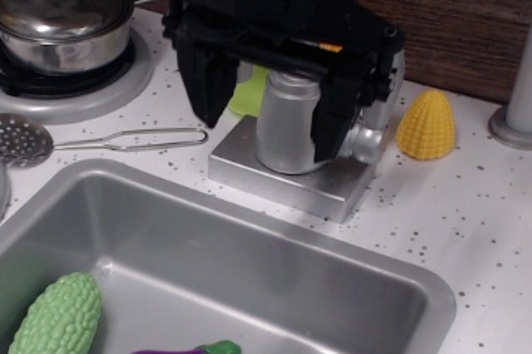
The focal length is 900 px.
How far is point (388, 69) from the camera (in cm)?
35.2
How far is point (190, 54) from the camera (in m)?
0.38
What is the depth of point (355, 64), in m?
0.35
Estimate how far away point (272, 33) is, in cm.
34.8
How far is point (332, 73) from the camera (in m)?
0.36
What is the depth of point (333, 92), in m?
0.36
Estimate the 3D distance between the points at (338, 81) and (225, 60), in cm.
6.5
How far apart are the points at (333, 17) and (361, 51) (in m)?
0.02
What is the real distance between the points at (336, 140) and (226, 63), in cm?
6.3
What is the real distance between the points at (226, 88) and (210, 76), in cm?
2.5
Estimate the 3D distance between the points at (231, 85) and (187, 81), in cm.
3.1
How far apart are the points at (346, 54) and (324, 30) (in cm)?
1.4
